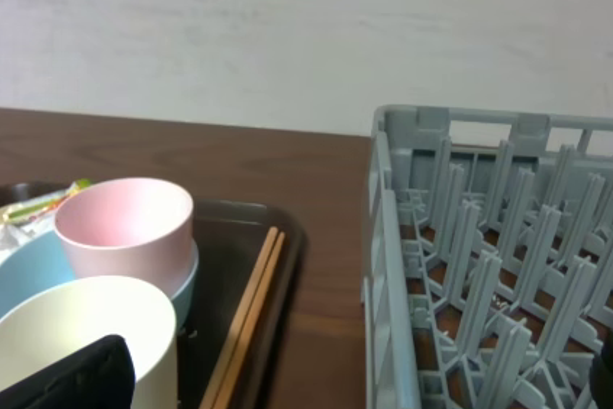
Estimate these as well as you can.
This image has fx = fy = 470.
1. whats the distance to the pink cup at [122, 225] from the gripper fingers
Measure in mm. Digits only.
255
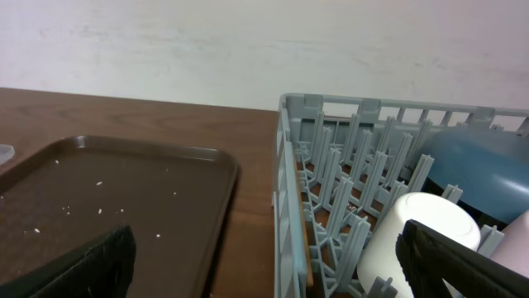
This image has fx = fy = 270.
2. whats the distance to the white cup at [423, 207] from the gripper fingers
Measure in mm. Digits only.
168
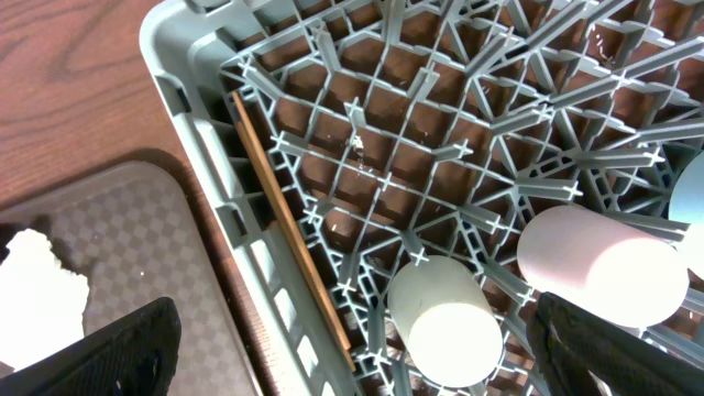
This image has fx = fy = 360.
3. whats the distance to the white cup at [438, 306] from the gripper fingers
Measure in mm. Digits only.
142
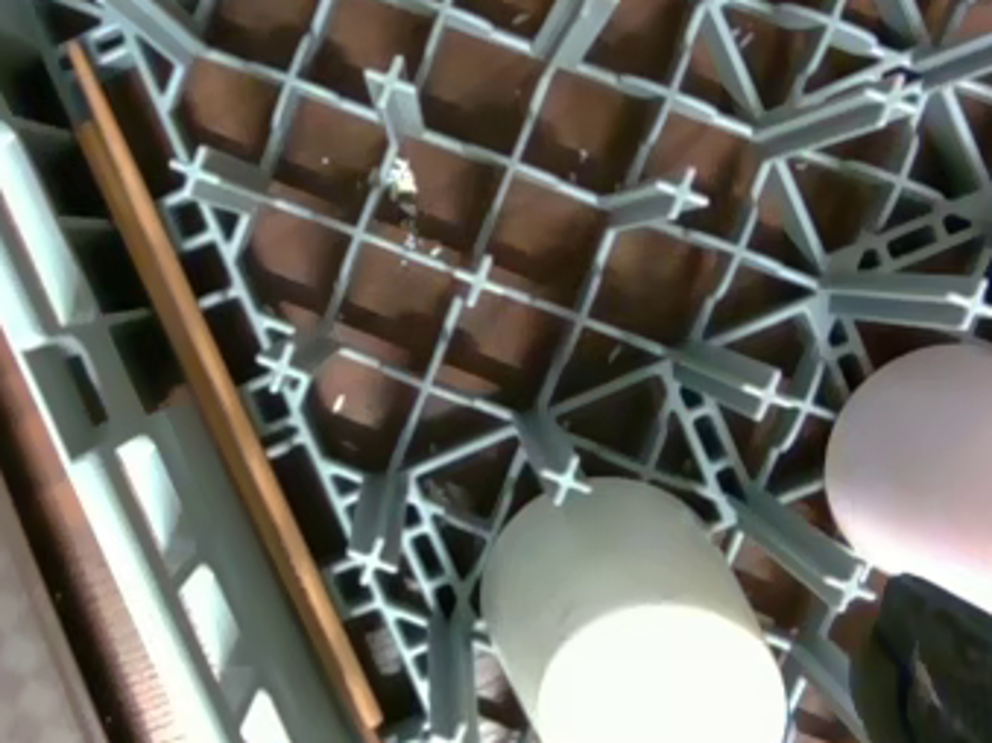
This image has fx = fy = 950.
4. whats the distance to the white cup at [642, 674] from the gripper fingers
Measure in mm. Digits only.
147
